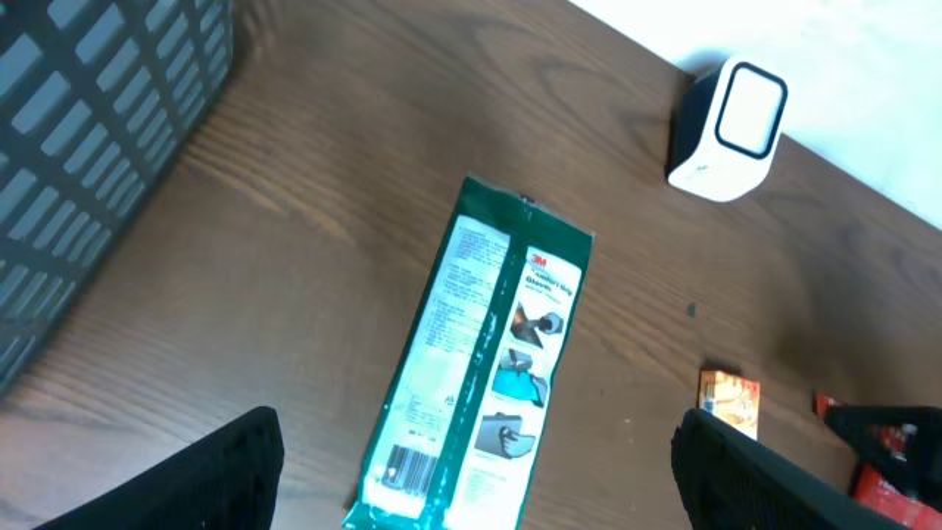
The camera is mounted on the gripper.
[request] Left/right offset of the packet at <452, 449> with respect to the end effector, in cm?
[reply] Left 1.6 centimetres
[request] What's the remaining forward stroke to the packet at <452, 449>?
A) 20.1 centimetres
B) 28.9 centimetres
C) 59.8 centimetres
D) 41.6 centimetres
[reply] A
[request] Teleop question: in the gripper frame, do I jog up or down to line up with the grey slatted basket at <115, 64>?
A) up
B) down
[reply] A
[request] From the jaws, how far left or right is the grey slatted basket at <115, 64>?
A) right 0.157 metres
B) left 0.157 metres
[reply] B
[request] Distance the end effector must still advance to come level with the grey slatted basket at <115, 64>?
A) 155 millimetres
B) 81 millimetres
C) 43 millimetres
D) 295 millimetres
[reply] A
